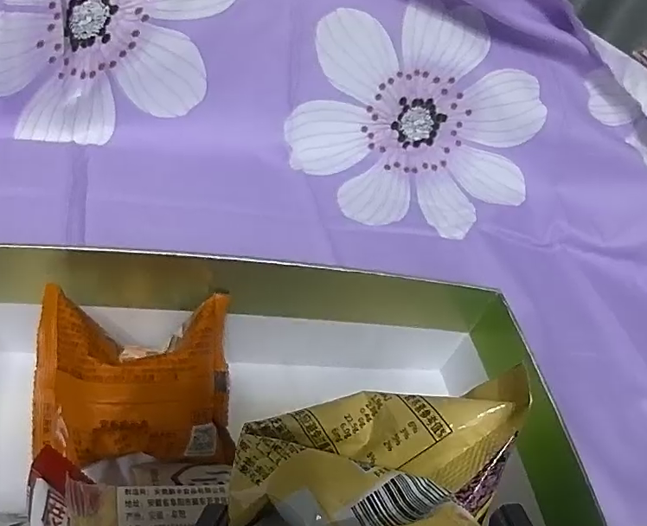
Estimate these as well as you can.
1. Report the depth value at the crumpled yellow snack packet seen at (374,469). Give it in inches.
I'd say 4 inches.
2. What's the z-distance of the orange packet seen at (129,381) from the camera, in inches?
About 7 inches from the camera.
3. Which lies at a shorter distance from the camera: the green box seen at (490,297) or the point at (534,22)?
The green box seen at (490,297), by the look of it.
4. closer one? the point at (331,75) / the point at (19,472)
Pretty sure it's the point at (19,472).
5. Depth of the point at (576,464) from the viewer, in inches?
It's roughly 8 inches from the lens.
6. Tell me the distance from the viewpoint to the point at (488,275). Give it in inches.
15 inches or so.
